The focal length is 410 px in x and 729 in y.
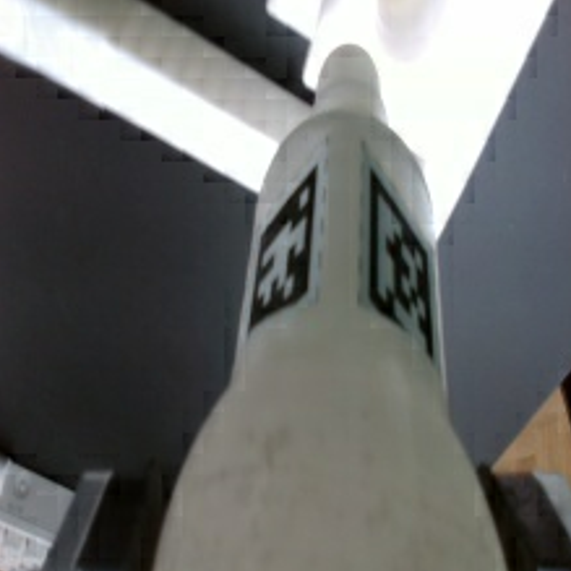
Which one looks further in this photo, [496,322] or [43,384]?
[43,384]

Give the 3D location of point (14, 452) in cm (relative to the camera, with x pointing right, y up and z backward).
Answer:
(-25.6, -8.9, -39.3)

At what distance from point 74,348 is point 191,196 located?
13.9 cm

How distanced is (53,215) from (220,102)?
141 millimetres

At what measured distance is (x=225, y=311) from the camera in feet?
0.970

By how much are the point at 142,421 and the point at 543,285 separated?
313mm

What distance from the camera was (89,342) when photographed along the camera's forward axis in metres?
0.320

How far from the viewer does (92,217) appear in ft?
0.881

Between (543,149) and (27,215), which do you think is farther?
(27,215)

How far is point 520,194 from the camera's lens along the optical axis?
240mm

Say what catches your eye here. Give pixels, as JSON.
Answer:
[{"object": "bulb", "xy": [329, 335]}]

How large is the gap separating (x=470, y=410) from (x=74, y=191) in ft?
0.979

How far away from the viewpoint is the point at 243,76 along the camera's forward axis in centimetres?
21.2

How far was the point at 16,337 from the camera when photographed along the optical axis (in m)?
0.323

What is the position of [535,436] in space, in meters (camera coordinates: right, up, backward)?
(0.904, -0.307, -1.482)

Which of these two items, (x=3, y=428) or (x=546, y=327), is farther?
(x=3, y=428)

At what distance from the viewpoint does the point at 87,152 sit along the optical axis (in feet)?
0.813

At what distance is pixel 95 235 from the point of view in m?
0.275
